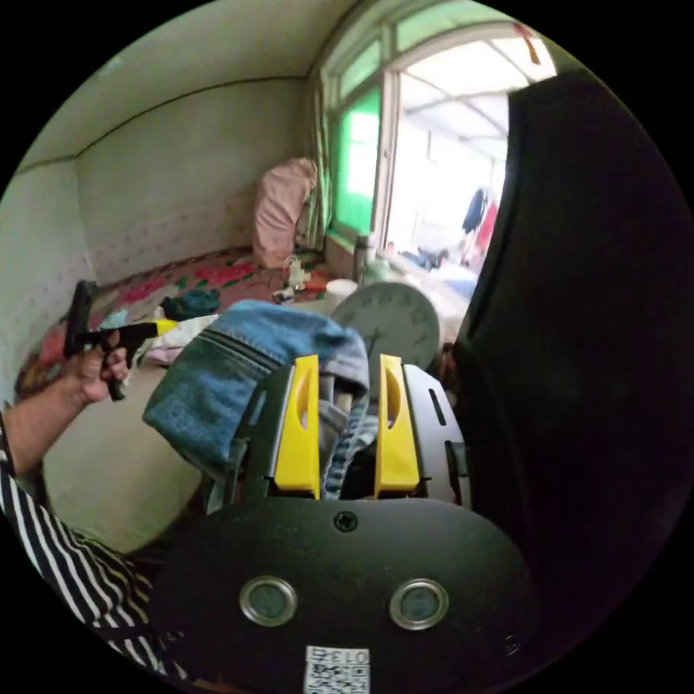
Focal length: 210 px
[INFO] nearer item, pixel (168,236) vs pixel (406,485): Pixel (406,485)
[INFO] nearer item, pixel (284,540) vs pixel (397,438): Pixel (284,540)
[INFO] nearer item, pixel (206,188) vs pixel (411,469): Pixel (411,469)
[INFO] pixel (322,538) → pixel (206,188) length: 302.7 cm
